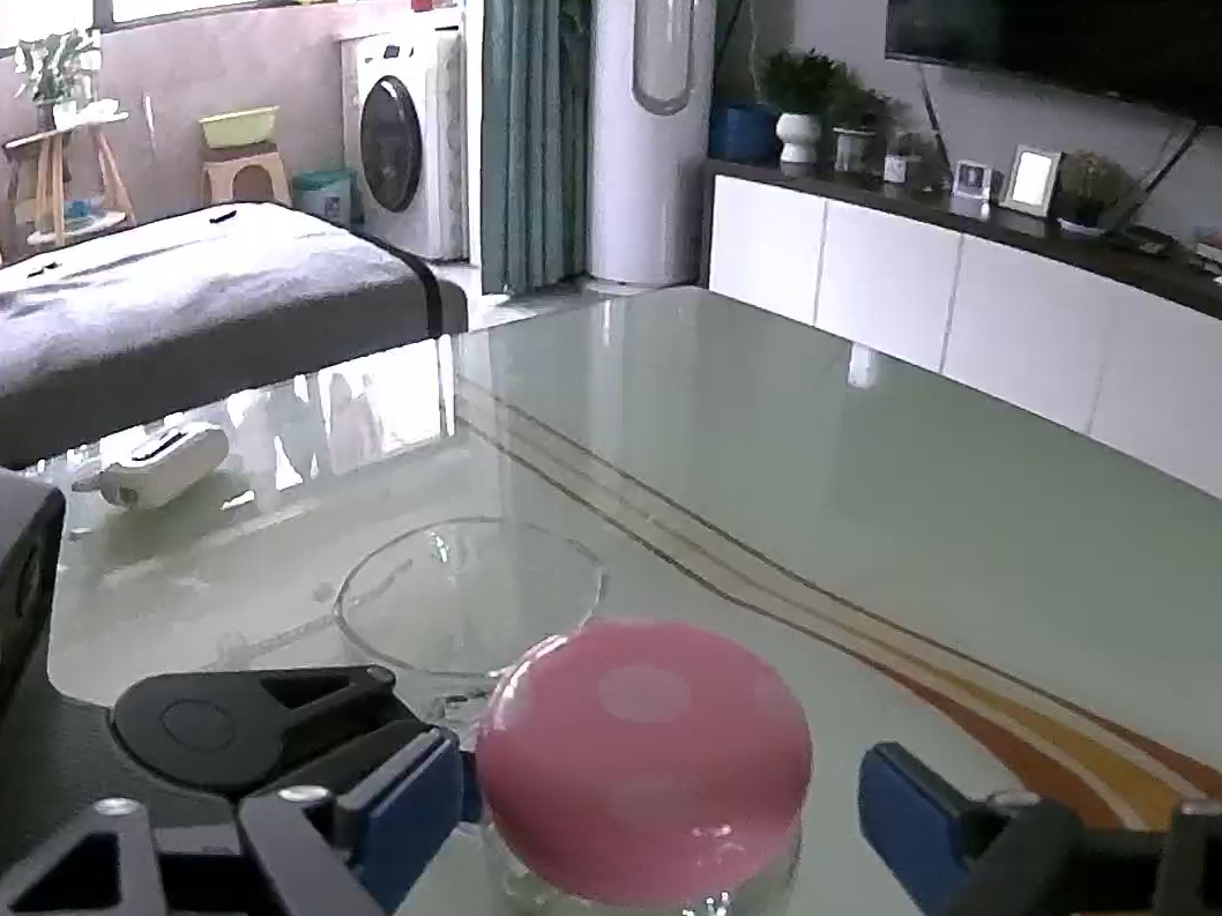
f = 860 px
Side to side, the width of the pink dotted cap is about fifty-two millimetres.
